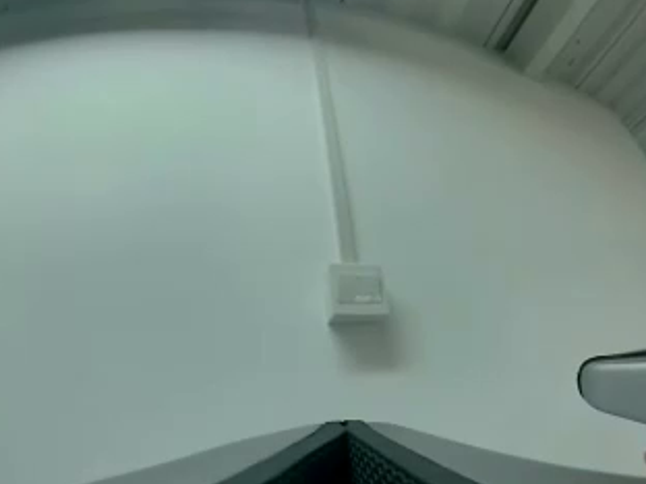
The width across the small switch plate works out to 0.085 meters.
